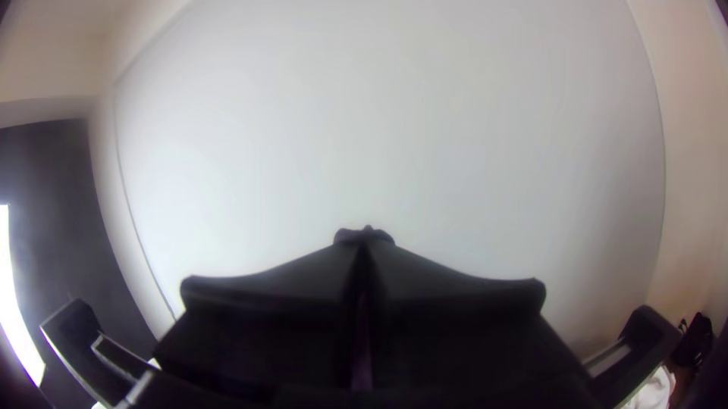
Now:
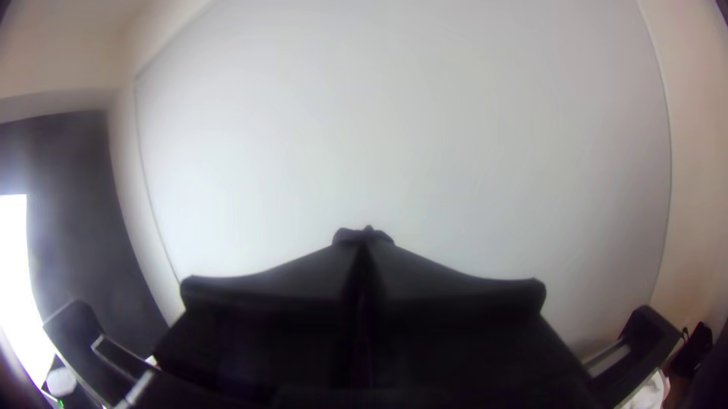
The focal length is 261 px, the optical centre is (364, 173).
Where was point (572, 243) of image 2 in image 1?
[565, 244]
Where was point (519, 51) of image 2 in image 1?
[504, 45]
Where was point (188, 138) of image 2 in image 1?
[165, 146]
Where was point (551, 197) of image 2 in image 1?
[542, 197]
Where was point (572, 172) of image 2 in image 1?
[563, 170]
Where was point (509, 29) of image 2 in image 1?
[494, 24]
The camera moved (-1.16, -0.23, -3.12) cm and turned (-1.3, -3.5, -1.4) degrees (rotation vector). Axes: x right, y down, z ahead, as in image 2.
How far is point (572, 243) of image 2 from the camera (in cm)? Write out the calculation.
In image 1: (565, 244)
Lens distortion: too large to triangulate
Depth by eye ≈ 44.6 cm
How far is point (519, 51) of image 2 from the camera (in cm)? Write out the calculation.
In image 1: (504, 45)
Lens distortion: too large to triangulate
Depth by eye ≈ 43.0 cm
